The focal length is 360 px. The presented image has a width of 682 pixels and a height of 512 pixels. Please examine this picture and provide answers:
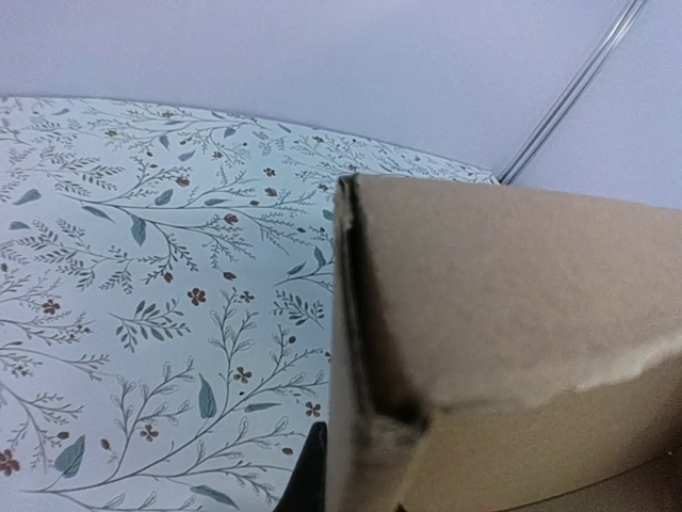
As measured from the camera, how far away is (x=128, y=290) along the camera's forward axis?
26.9 cm

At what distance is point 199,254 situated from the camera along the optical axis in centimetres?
32.6

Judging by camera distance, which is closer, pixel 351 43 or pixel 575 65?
pixel 351 43

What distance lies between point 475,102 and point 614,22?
429mm

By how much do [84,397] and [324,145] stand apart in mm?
476

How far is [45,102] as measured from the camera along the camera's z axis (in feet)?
1.172

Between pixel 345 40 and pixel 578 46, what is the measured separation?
21.32 inches

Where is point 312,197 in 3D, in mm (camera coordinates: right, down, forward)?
(-31, -67, 455)

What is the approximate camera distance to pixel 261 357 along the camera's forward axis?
11.24 inches

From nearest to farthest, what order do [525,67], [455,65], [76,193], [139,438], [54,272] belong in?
[139,438] < [54,272] < [76,193] < [455,65] < [525,67]

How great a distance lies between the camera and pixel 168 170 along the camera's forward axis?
1.248 feet

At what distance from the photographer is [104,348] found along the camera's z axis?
22.9 cm

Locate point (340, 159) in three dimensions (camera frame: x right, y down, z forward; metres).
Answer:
(0.005, -0.142, 0.552)

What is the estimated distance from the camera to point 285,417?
260 millimetres

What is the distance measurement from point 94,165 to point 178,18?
0.221 metres

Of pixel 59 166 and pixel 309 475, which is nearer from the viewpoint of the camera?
pixel 309 475

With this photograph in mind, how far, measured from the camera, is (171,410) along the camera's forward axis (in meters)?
0.225

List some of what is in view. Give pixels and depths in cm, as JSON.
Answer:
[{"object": "floral table cover", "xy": [129, 268], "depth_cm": 28.2}]
